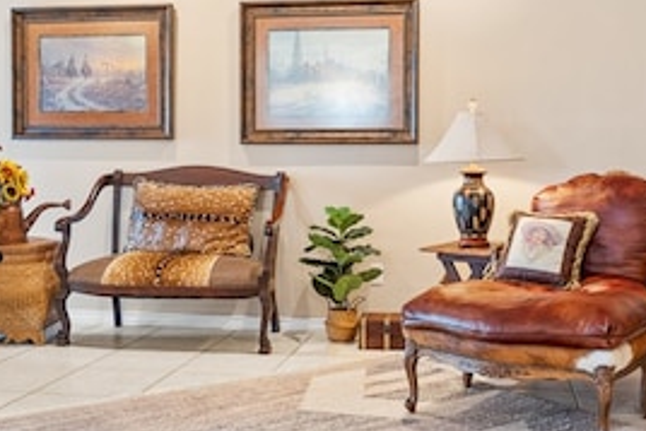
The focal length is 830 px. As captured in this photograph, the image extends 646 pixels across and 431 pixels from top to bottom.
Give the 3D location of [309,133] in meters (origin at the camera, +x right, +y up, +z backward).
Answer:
(-0.07, 0.47, -4.67)

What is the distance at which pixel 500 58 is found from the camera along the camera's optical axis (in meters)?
4.47

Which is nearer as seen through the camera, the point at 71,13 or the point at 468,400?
the point at 468,400

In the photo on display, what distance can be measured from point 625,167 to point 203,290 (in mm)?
2311

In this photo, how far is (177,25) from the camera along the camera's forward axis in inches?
189

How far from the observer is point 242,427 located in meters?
3.11

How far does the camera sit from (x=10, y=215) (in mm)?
4523

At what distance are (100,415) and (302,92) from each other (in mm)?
2137

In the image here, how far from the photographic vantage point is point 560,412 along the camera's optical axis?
127 inches

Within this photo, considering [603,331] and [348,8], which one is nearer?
[603,331]

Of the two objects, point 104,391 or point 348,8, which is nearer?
point 104,391

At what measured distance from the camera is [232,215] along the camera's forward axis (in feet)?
15.0

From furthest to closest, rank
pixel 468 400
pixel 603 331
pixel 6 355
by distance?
1. pixel 6 355
2. pixel 468 400
3. pixel 603 331

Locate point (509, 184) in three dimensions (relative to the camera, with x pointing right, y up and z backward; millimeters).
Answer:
(1024, 176, -4494)

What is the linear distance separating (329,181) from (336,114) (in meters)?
0.39

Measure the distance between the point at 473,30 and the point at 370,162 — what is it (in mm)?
935

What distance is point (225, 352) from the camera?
14.1ft

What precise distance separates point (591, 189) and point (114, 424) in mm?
2226

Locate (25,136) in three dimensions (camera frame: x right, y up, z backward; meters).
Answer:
(-1.78, 0.49, -5.01)

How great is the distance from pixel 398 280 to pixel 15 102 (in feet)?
8.24

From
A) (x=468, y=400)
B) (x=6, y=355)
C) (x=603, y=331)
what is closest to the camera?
(x=603, y=331)

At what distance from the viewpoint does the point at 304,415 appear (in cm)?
325

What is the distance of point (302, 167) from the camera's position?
4.73 m
